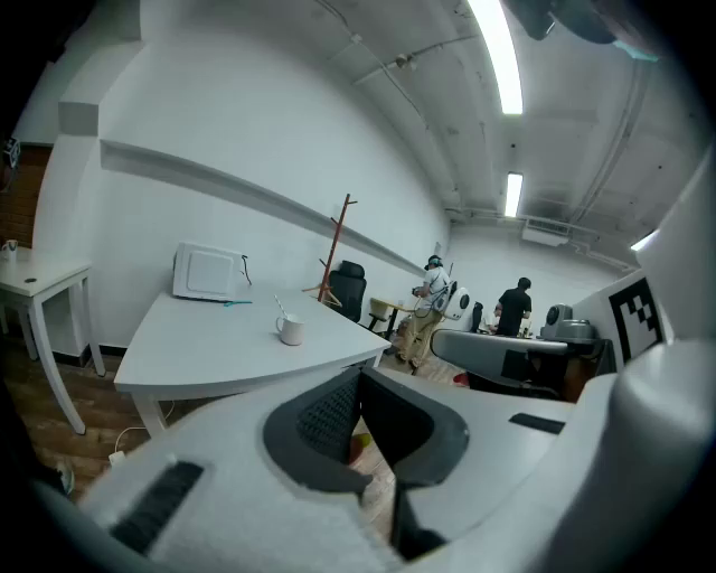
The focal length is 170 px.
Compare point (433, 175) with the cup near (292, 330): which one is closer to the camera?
The cup near (292, 330).
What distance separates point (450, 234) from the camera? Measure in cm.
408.3 cm.
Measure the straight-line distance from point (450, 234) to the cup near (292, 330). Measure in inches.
184.4 in.
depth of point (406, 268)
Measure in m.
3.056 m.
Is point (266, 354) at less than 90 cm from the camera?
Yes.
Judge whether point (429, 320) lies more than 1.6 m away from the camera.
Yes.
